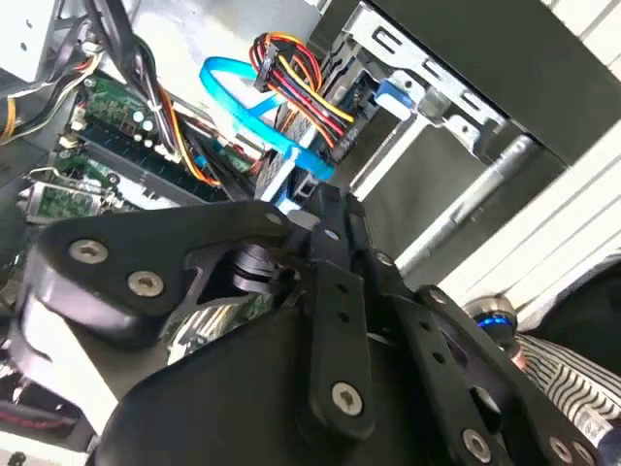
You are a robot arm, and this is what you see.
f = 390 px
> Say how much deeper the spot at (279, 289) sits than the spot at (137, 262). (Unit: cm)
3.4cm
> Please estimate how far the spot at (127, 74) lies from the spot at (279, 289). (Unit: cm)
19.8cm
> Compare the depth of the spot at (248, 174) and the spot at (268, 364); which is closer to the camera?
The spot at (268, 364)
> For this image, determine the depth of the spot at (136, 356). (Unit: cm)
6.8cm
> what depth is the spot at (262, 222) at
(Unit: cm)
10.8cm
